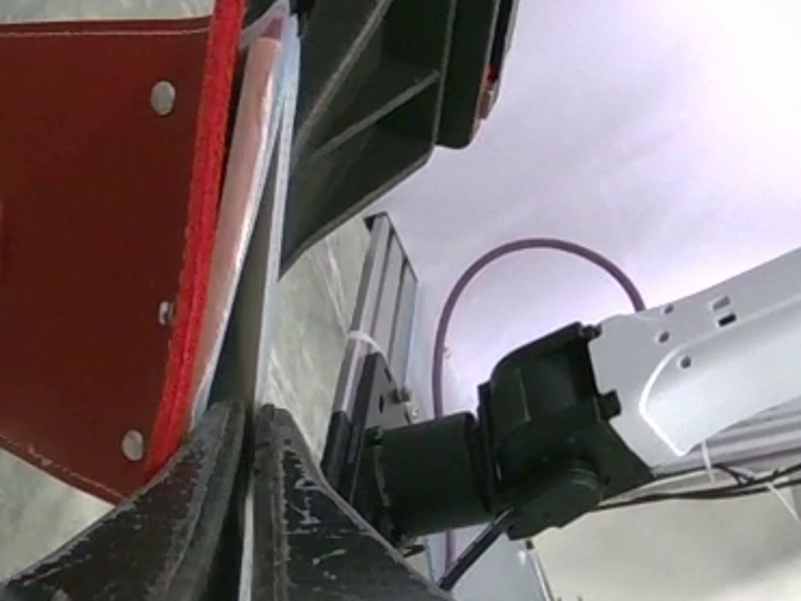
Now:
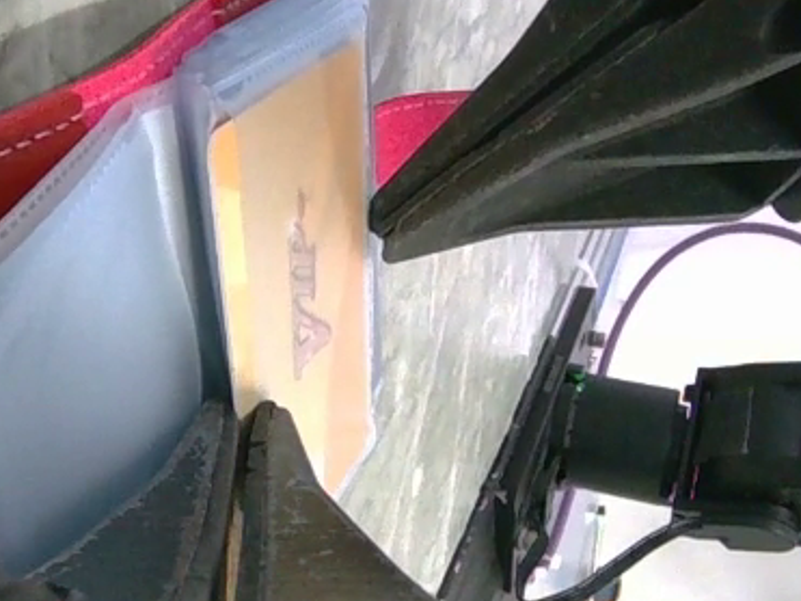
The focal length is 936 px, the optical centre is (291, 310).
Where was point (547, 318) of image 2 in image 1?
[335, 398]
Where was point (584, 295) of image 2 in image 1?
[370, 362]
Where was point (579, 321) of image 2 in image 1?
[369, 387]
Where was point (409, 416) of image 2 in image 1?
hidden
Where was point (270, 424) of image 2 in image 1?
on the gripper
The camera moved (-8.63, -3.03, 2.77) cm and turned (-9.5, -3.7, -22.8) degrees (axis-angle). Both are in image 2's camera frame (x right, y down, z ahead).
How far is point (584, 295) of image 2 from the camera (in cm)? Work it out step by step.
Same point in image 1: (370, 362)
Lens distortion: small
Without the rotation = (370, 362) rotated by (9.5, 3.7, 22.8) degrees = (434, 249)
Parallax in x = 434 − 584 = -150 px
Pixels from centre = 434 − 291 = 143 px
Depth = (focal length × move right − pixels from centre × move ahead) / parallax = (936 × (-8.63) − 143 × 2.77) / (-150) = (-8077.68 − 396.11) / (-150) = -8473.79 / (-150) = 56.5 cm
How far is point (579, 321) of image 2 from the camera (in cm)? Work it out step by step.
Same point in image 1: (369, 387)
Lens distortion: small
Without the rotation = (369, 387) rotated by (9.5, 3.7, 22.8) degrees = (423, 272)
Parallax in x = 423 − 579 = -156 px
Pixels from centre = 423 − 291 = 132 px
Depth = (focal length × move right − pixels from centre × move ahead) / parallax = (936 × (-8.63) − 132 × 2.77) / (-156) = (-8077.68 − 365.64) / (-156) = -8443.32 / (-156) = 54.1 cm
